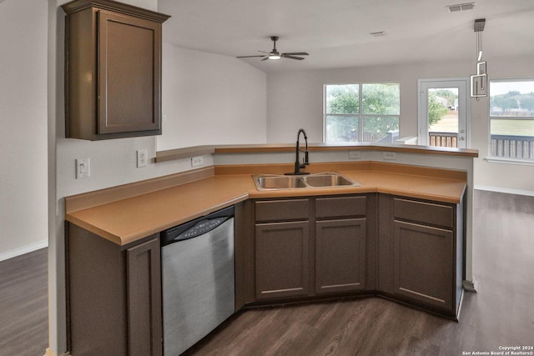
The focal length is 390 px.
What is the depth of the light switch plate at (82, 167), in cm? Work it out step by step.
Edges: (83, 158), (83, 177)
True size ~ 10.5 cm
Apparent size = 177 - 158 = 19 px
Depth = focal length * true size / apparent size = 390 * 10.5 / 19 = 215.5 cm
